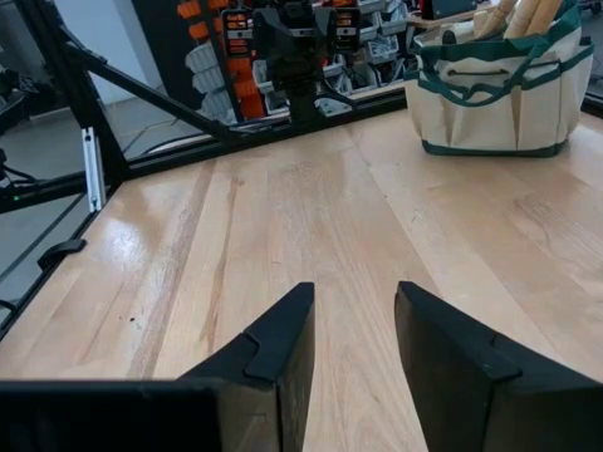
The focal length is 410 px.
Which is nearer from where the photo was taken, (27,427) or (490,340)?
(27,427)

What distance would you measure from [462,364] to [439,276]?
8.97 inches

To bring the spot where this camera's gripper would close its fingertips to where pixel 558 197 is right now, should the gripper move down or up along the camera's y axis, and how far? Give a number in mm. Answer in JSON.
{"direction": "up", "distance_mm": 42}

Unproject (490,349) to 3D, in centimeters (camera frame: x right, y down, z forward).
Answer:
(3.1, 2.1, 6.6)

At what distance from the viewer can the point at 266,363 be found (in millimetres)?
62

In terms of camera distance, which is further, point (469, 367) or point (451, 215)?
point (451, 215)

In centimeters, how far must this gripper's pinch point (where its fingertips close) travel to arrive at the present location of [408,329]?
2.1

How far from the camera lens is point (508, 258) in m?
0.281

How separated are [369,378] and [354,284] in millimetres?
80

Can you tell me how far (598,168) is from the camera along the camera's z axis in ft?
1.131

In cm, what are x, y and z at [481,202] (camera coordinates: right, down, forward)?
(15.6, -2.0, 34.3)

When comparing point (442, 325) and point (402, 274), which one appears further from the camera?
point (402, 274)

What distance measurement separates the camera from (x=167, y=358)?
0.920 feet

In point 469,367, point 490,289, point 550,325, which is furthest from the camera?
point 490,289

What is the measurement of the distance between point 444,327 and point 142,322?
29.3 centimetres

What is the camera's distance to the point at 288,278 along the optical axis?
0.331 meters

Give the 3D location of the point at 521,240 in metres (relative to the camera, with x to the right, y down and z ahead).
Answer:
(0.163, 0.011, 0.292)

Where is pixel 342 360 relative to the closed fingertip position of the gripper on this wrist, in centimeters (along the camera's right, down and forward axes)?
(1.1, 6.2, 13.3)

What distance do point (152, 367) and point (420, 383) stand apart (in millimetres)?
239

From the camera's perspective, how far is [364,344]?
0.247 metres

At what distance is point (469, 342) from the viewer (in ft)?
0.226

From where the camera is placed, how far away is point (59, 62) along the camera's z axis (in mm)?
622

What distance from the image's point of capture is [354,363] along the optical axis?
0.780ft

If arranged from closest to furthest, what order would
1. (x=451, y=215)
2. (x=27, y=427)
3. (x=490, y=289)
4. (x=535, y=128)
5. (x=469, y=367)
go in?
(x=27, y=427), (x=469, y=367), (x=490, y=289), (x=451, y=215), (x=535, y=128)

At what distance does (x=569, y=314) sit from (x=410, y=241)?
0.121 meters

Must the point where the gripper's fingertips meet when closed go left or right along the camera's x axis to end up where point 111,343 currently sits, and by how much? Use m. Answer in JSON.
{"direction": "left", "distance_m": 0.157}

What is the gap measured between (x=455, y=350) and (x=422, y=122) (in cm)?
44.2
